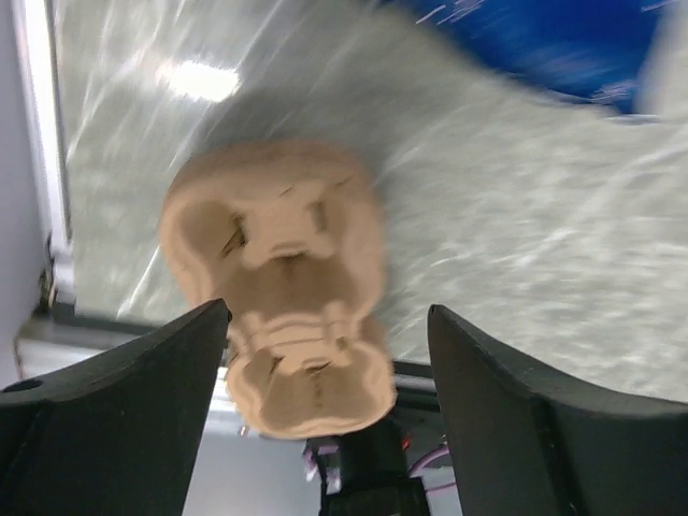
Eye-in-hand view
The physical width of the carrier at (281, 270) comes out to 4.0in.
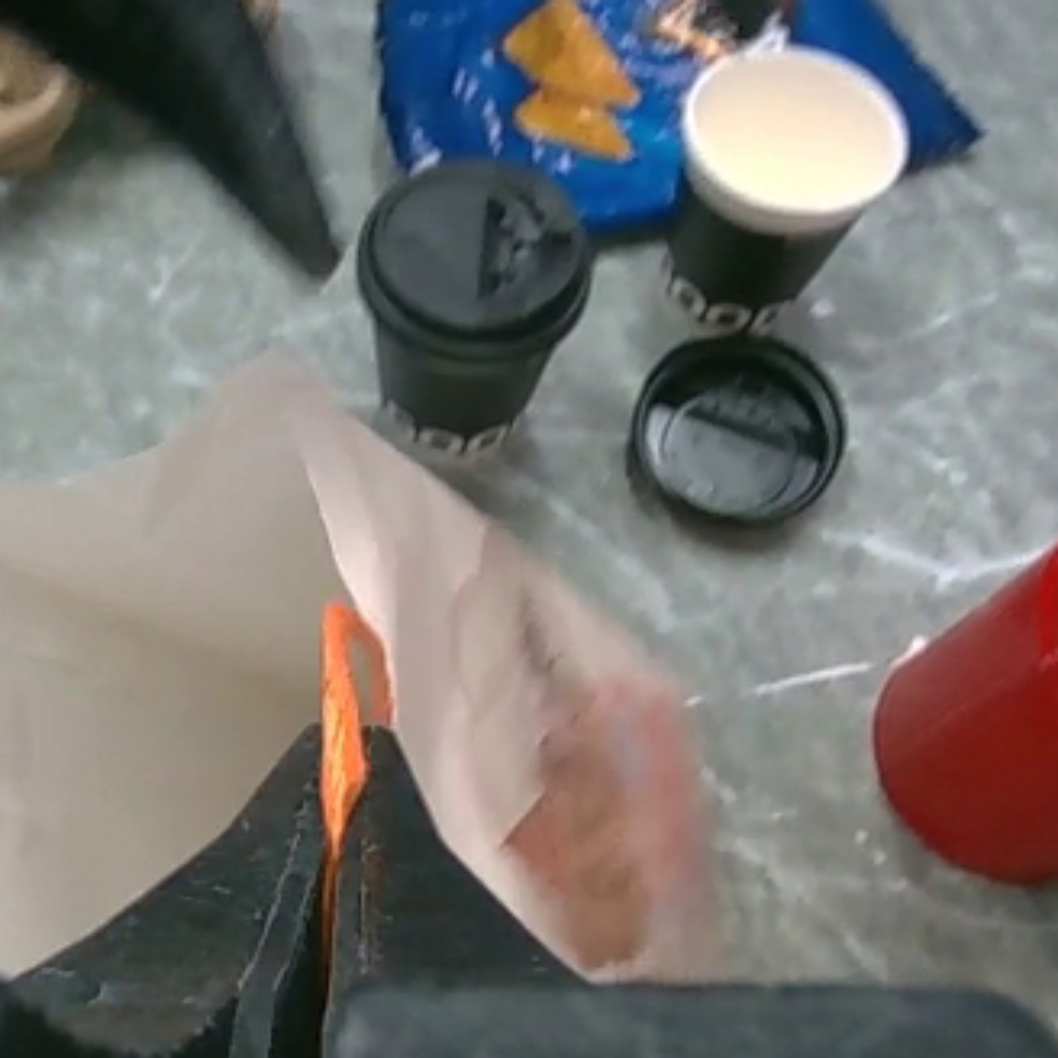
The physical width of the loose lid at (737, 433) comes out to 3.7in.
